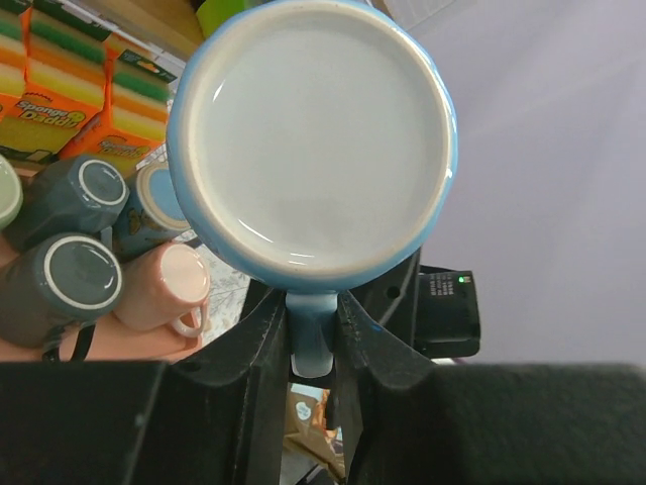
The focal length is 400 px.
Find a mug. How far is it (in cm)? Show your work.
Position in the image: (313, 171)
Edges: (226, 22), (396, 263)
Size in pixels = sqrt((396 - 226)^2 + (263 - 22)^2) = 295 px
Physical size: about 7.7 cm
Distance from the camera = focal length * physical size / size in pixels = 400 * 7.7 / 295 = 10.4 cm
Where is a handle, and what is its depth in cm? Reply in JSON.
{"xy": [310, 312], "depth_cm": 11.5}
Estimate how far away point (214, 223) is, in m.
0.101
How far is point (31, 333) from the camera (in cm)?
34.7
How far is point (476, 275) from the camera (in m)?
0.774
